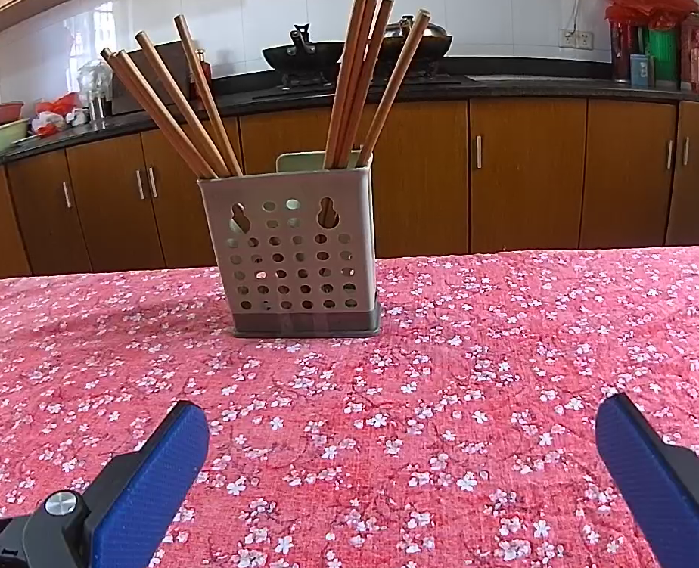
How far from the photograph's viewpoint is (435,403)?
0.961ft

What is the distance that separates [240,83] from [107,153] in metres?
0.660

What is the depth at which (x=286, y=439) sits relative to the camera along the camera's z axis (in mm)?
275

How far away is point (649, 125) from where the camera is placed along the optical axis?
1.285 m

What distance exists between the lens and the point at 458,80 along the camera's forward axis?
1.488 meters

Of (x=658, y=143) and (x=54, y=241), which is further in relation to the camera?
(x=54, y=241)

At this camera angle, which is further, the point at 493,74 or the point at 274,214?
the point at 493,74

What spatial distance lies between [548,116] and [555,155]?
0.436 ft

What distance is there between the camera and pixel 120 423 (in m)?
0.294

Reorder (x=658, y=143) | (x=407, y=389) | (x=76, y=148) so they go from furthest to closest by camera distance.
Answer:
(x=76, y=148) > (x=658, y=143) > (x=407, y=389)

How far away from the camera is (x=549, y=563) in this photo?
0.175 metres

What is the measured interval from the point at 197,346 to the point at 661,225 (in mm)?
1679

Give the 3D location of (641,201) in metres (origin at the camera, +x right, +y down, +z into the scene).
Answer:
(1.035, -0.291, 1.411)

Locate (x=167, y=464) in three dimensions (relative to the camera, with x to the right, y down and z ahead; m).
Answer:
(-0.041, 0.040, 0.093)

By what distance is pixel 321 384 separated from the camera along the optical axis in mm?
322

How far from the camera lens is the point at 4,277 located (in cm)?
156.1

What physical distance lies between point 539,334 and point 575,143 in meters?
1.260

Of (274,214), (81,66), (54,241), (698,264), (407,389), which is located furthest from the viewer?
(81,66)

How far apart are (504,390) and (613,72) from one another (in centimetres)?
197.9

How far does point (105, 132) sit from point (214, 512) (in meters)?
1.607

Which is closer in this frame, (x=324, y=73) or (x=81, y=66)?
(x=324, y=73)

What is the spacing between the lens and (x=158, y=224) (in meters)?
1.586

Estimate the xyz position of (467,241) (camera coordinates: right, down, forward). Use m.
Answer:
(0.396, -0.143, 1.540)
